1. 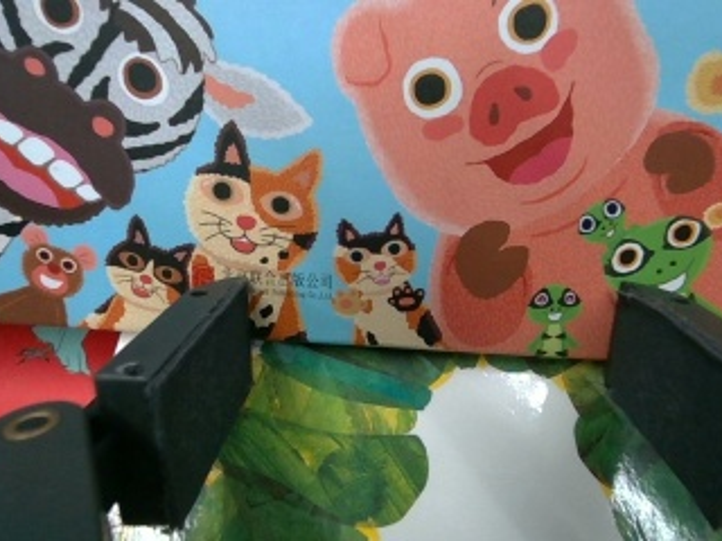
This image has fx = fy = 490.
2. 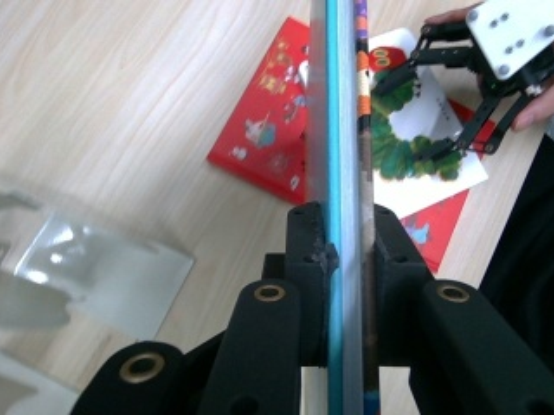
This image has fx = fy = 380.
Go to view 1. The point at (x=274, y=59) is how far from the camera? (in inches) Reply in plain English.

2.8 inches.

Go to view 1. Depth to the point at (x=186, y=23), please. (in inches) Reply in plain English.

Somewhere near 2.8 inches.

